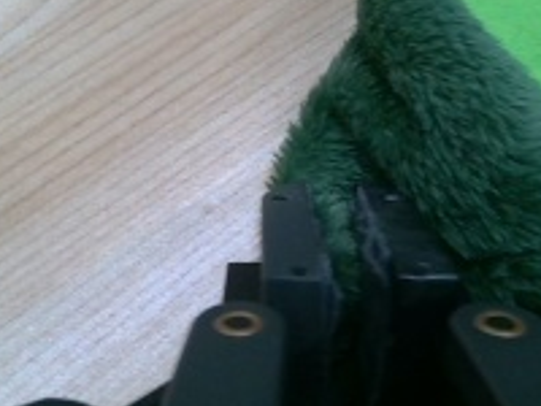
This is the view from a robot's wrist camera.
Depth estimate for pixel (31, 9), please.
Answer: 129 millimetres
Report the depth value at pixel (363, 136).
Answer: 96 millimetres
Compare pixel (512, 74) with pixel (217, 228): which one is closer to the camera?
Answer: pixel (512, 74)
What's the distance to the plush seen at (512, 144) from the camera position?
Answer: 79 millimetres
Quick one: depth of pixel (485, 139)?
Answer: 80 millimetres
distance camera pixel (231, 312)
Answer: 73 millimetres
Depth estimate for pixel (279, 147), please.
Answer: 123 millimetres
How far do you reckon the plush seen at (512, 144) is from pixel (231, 312)?
Answer: 44 millimetres
